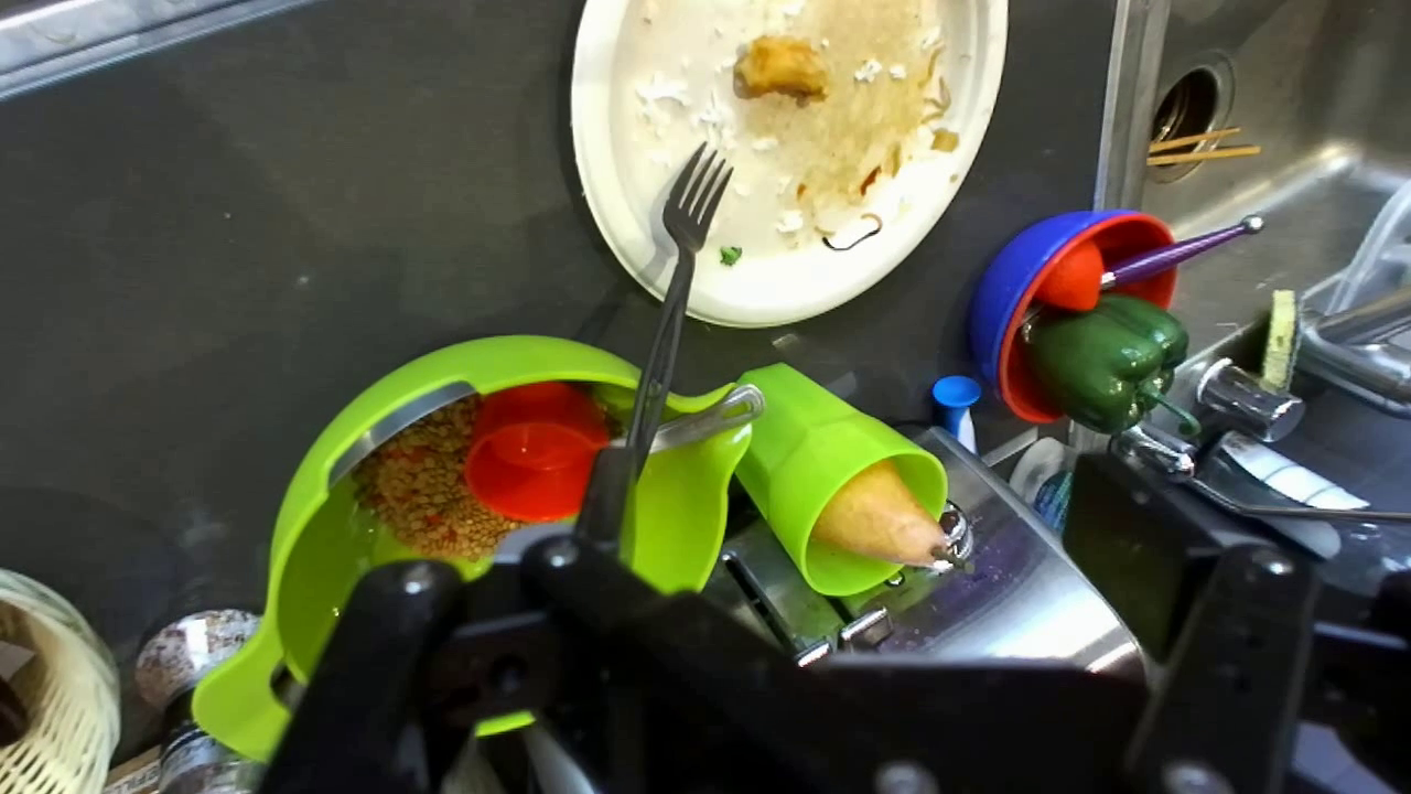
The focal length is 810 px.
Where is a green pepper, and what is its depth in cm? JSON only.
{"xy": [1105, 351], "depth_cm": 47.0}
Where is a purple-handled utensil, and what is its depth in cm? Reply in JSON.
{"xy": [1159, 260], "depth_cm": 48.3}
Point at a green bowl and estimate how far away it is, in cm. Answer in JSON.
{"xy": [331, 544], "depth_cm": 33.6}
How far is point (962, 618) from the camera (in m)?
0.40
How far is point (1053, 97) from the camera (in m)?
0.45
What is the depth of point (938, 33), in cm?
39.3
